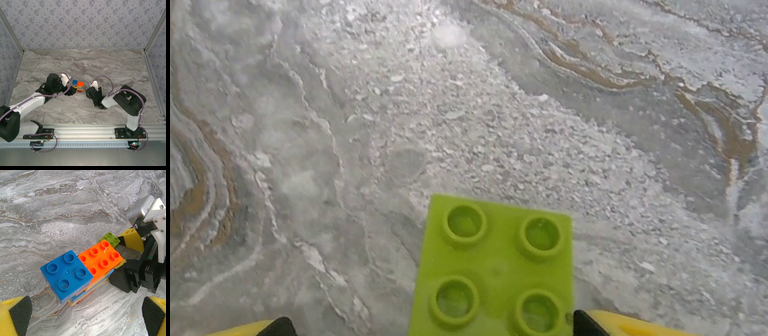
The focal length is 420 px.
[request] How far are you from the loose lime green brick at (x=498, y=283)? Measure from the fingertips. (in cm) Digits only.
[reply] 2.2
